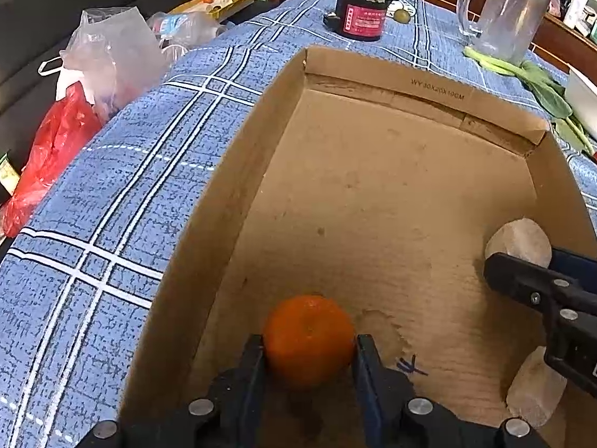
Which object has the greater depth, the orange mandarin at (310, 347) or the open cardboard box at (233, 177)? the open cardboard box
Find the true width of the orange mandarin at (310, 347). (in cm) 3.2cm
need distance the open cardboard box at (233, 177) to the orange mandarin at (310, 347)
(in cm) 8.4cm
